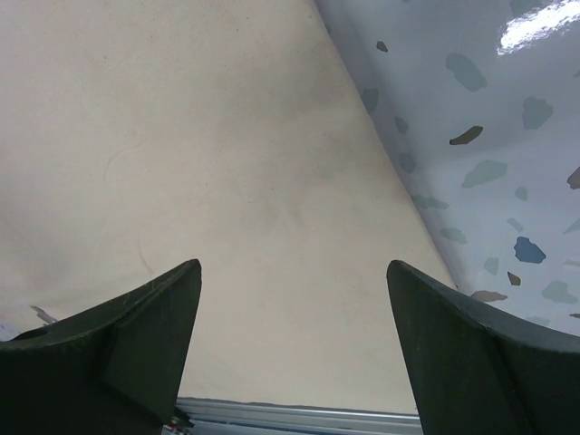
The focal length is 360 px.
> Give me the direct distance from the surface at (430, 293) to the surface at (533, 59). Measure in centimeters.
9.9 centimetres
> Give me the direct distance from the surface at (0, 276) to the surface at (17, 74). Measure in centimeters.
31.6 centimetres
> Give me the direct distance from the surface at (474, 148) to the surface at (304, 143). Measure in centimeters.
7.9 centimetres
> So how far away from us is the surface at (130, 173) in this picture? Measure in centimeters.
23.0 centimetres
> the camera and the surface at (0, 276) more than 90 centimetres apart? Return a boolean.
false
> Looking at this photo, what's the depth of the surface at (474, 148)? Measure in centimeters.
15.9 centimetres
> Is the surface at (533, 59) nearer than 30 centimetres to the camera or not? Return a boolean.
true
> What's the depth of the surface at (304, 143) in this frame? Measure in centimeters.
17.8 centimetres
